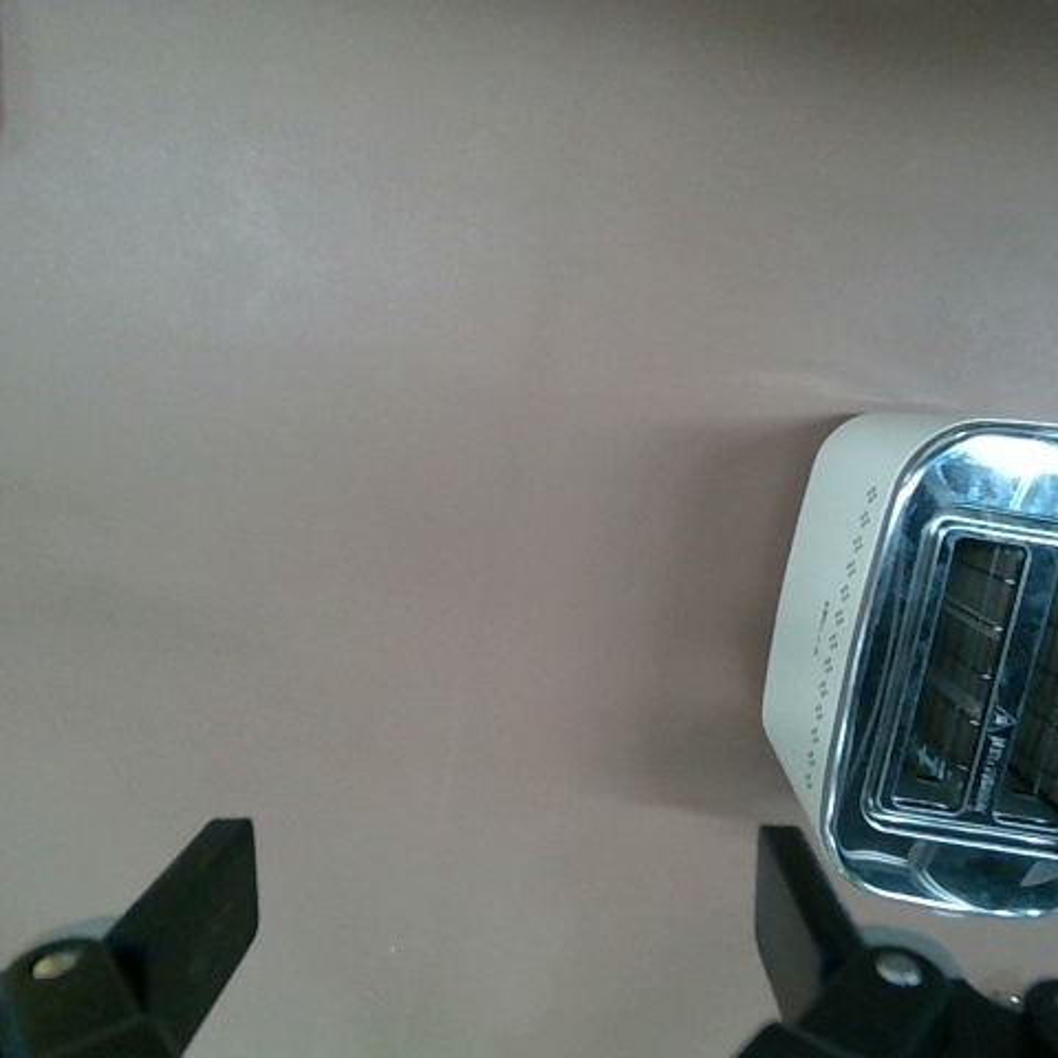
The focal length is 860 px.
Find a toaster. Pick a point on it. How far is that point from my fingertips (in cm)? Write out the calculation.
Where the fingertips would meet: pixel (513, 843), depth ~ 16.4 cm
Toaster: pixel (992, 571), depth ~ 41.5 cm
Forward = object depth - fingertip depth = 41.5 - 16.4 = 25.1 cm
Right of the fingertips ~ 21.7 cm
Down from the fingertips ~ -4.1 cm
Distance = sqrt(forward**2 + right**2 + down**2) = sqrt(25.1**2 + 21.7**2 + (-4.1)**2) = 33.4 cm
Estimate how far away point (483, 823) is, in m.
0.621
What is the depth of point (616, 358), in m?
0.565
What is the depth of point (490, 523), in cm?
58.5
